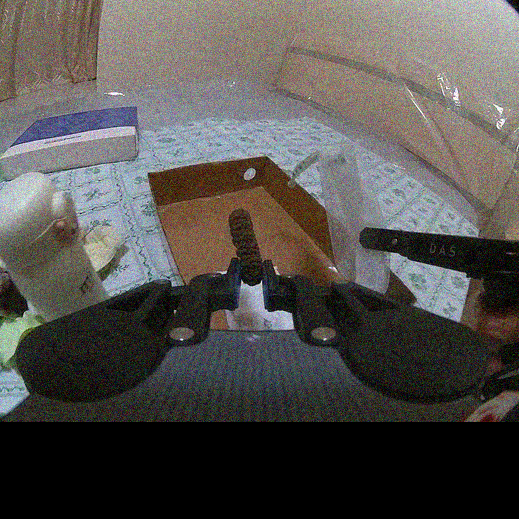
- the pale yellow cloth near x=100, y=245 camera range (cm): 27
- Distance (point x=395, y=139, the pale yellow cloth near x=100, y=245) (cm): 126
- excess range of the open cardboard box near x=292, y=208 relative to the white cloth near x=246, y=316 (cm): 17
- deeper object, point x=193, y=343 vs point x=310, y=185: point x=310, y=185
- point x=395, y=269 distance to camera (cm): 35
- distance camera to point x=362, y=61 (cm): 109
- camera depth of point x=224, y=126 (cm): 71
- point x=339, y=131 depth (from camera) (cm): 94
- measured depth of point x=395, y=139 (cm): 104
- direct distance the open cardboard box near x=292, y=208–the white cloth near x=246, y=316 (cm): 21
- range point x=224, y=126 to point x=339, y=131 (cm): 51
